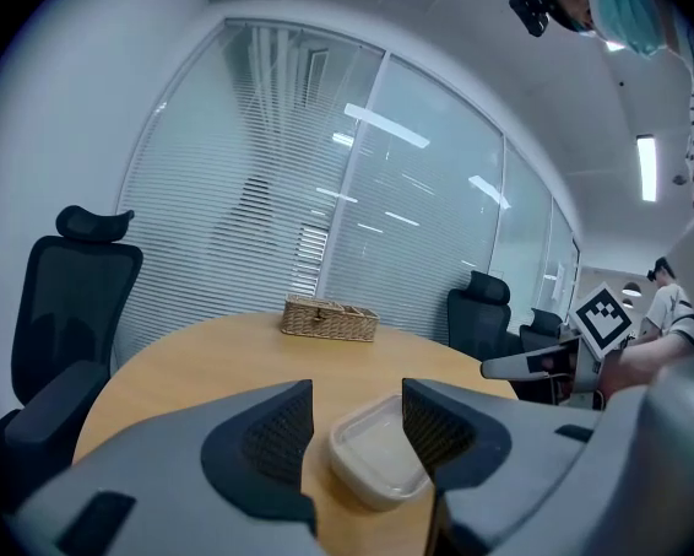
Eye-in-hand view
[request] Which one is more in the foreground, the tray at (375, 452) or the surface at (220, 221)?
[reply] the tray at (375, 452)
